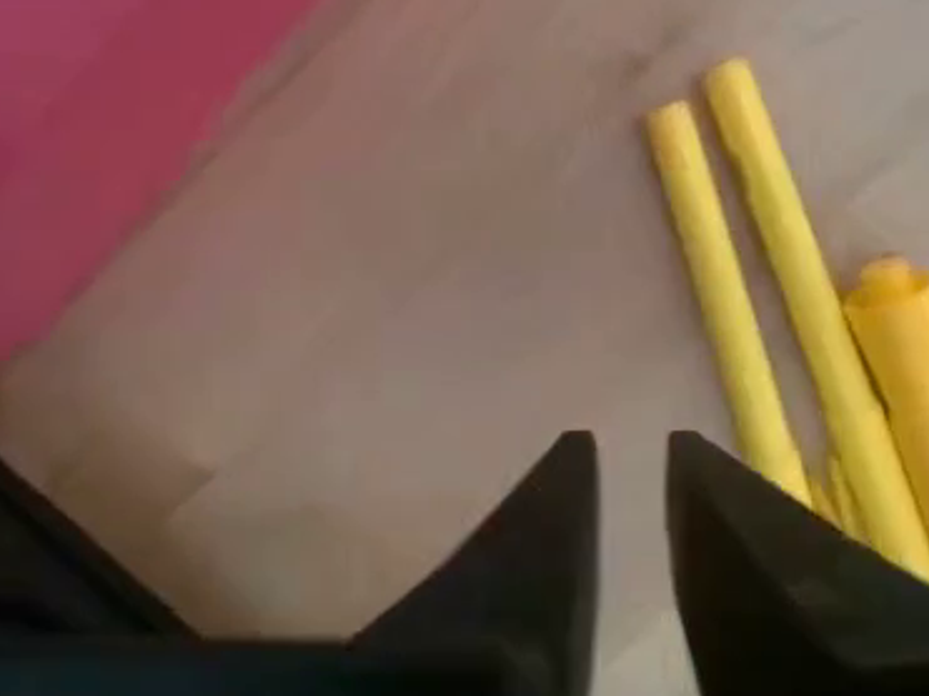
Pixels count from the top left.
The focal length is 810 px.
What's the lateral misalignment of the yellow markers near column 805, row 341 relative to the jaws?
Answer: right 43 millimeters
